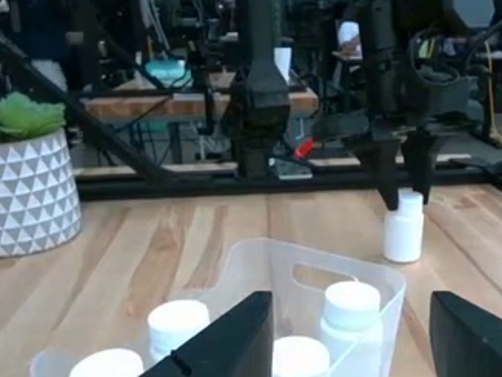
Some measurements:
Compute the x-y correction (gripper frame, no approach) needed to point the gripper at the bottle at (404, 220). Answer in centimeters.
right: 8.0cm and down: 11.0cm

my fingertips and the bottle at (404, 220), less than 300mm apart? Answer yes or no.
no

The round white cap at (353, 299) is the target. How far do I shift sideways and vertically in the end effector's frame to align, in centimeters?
right: 1.3cm and down: 9.3cm

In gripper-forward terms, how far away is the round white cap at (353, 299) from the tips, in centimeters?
18.7cm

